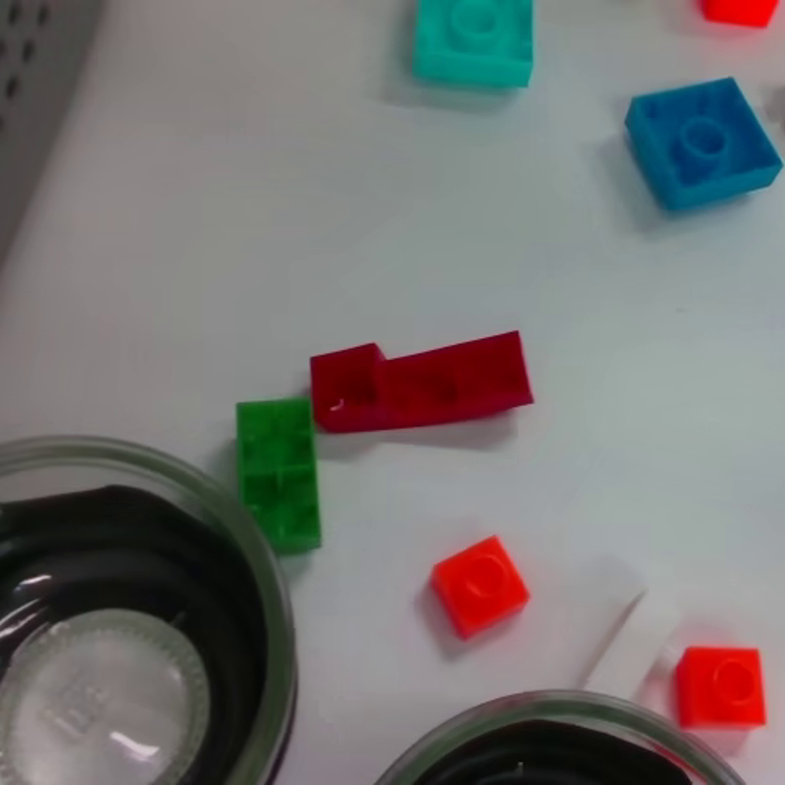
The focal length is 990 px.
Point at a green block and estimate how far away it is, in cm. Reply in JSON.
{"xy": [273, 429], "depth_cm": 21.2}
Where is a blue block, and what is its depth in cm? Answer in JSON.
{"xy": [704, 148], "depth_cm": 26.7}
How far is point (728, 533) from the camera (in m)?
0.229
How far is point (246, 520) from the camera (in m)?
0.173
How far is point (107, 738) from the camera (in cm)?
19.0
